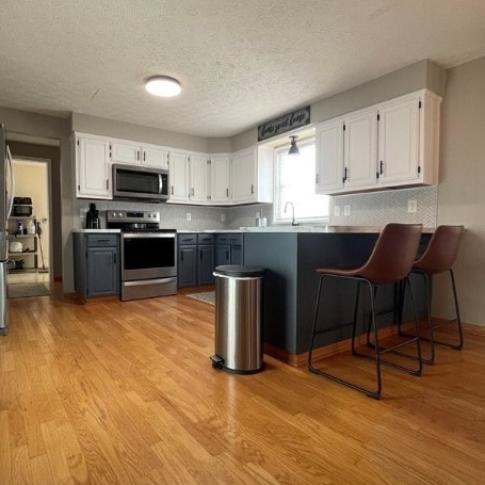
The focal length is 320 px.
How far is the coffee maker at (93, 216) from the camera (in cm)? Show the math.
Opposite edges: (92, 202), (92, 229)
True size ≈ 38.2 cm
Size in the image = 229 - 202 = 27 px
Depth = focal length · true size / size in the image = 320 · 38.2 / 27 = 452.7 cm
